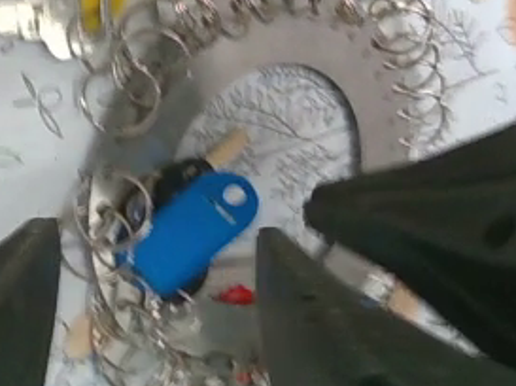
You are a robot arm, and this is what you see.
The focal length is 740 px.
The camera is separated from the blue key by 21.8 cm.
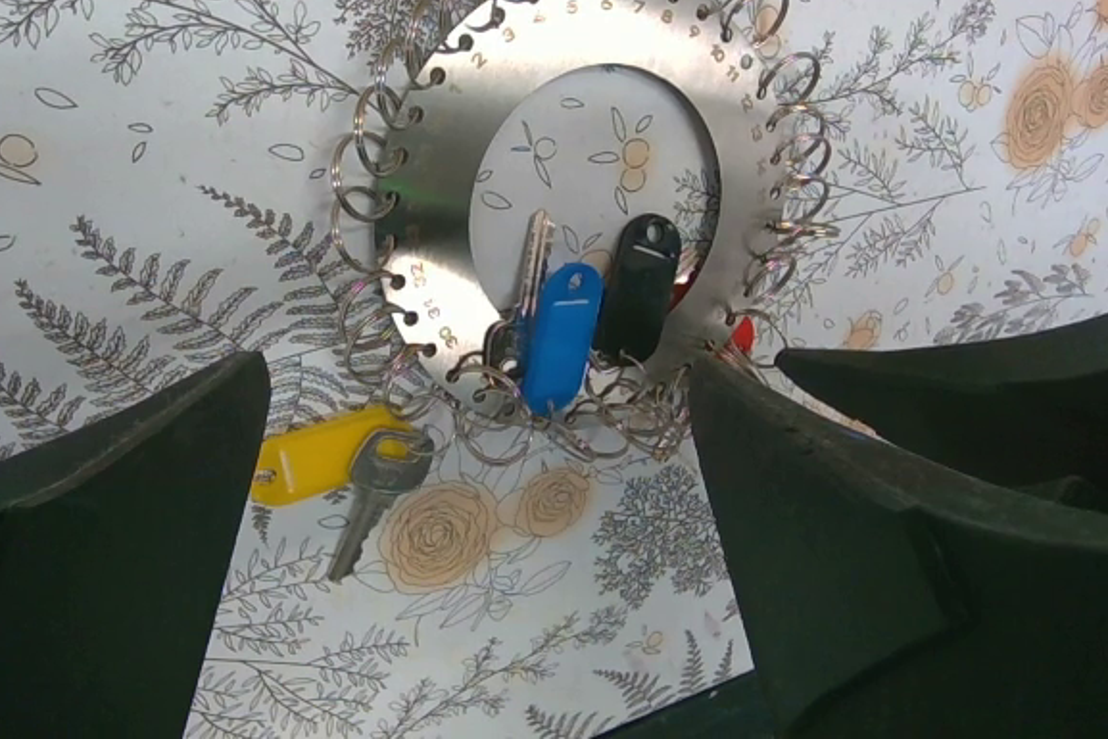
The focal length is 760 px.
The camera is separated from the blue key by 21.9 cm.
